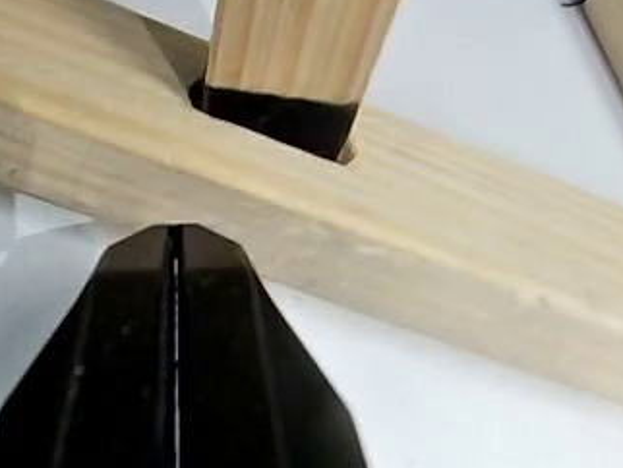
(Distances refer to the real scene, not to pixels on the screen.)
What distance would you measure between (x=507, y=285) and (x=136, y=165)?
0.209ft

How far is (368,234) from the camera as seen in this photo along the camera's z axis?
97 mm

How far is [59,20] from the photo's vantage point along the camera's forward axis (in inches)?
3.48

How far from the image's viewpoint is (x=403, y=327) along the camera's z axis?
116 millimetres

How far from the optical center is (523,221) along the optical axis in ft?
0.373

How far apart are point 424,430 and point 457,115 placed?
74 mm

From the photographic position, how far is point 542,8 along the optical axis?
17.6 cm

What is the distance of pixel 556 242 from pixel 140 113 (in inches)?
3.01

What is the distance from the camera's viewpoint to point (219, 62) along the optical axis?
86 mm

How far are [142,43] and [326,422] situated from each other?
0.219 feet

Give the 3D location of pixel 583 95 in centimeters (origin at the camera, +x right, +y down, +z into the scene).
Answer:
(6.9, -3.6, 16.8)

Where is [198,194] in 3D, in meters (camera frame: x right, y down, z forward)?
(-0.018, -0.006, 0.090)

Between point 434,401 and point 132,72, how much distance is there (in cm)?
8.0

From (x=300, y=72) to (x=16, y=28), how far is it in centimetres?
4.5

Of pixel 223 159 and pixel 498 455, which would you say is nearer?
pixel 223 159

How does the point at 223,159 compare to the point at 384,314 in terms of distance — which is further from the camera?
the point at 384,314

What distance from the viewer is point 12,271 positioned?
0.300ft

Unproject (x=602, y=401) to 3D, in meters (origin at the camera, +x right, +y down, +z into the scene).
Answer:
(0.056, 0.033, 0.133)

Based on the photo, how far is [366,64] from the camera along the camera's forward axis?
0.090 metres

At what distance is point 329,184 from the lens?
3.83 inches
